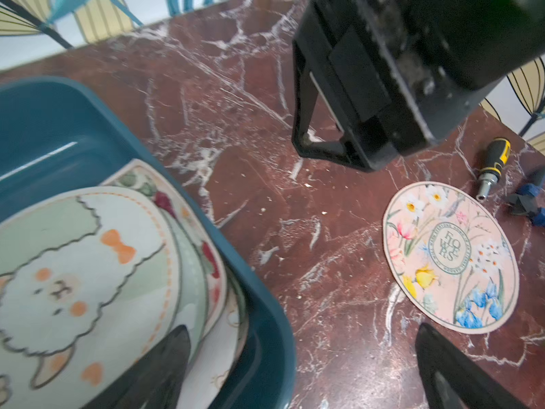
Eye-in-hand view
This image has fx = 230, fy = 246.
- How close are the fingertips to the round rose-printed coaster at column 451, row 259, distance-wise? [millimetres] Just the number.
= 266
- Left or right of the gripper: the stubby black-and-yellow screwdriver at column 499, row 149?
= right
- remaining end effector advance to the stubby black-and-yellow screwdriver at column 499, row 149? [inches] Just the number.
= 10.9
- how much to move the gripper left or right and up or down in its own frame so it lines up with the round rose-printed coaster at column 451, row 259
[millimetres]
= right by 186, down by 99
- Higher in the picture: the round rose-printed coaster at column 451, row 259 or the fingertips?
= the round rose-printed coaster at column 451, row 259
